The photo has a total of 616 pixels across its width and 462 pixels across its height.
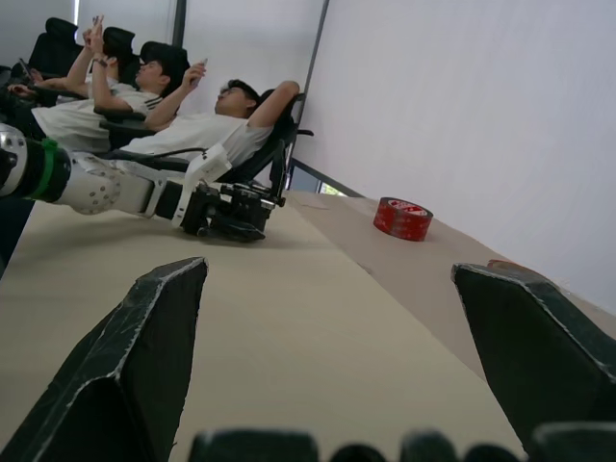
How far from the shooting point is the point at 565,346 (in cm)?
6.4

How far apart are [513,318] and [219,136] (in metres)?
1.404

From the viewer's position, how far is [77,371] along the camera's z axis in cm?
5.9

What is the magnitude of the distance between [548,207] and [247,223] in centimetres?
68.7

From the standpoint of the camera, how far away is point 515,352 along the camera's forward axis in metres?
0.077

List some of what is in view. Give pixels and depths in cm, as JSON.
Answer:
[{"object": "red tape roll", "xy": [403, 218], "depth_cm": 69.6}]

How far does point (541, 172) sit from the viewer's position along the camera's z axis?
843mm

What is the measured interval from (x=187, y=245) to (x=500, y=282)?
416 mm

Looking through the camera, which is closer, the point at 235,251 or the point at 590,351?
the point at 590,351

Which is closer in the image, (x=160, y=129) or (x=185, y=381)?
(x=185, y=381)

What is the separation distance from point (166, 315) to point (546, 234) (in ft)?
3.041

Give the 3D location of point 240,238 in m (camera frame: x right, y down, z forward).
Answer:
(-0.096, 0.014, 0.507)

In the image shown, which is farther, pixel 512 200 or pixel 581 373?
pixel 512 200

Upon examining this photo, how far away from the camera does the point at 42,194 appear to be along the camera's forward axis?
37.9 cm

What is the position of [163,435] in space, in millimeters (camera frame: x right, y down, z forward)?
(-28, 39, 71)

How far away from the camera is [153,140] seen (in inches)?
51.08

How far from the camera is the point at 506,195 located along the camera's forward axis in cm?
89.8

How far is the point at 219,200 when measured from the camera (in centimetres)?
48.5
